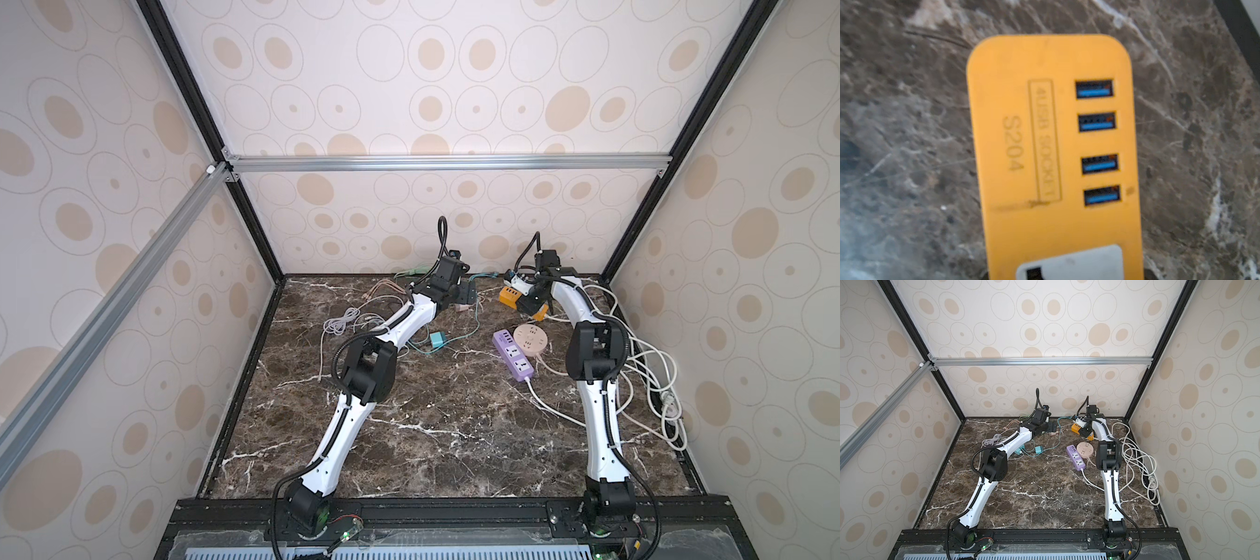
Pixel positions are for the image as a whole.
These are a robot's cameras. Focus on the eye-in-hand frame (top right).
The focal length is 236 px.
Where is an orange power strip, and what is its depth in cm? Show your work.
Pixel: (1053, 158)
Edge pixels: (981, 203), (1138, 194)
Size in the image = √((1138 − 981)² + (203 − 194)²) = 157 px
True size ≈ 4.7 cm
Depth = focal length × true size ÷ size in the image = 236 × 4.7 ÷ 157 = 7.1 cm
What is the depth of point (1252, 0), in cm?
14.2
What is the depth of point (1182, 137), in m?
0.117
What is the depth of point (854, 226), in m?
0.084
